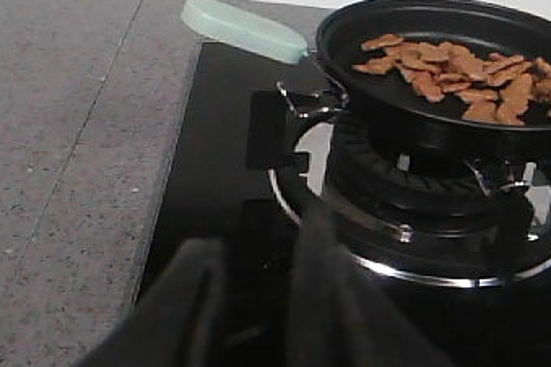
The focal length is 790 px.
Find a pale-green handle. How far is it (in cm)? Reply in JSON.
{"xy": [213, 20], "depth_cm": 37.2}
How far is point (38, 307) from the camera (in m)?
0.37
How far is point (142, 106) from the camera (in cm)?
53.2
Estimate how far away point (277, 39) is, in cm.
38.5
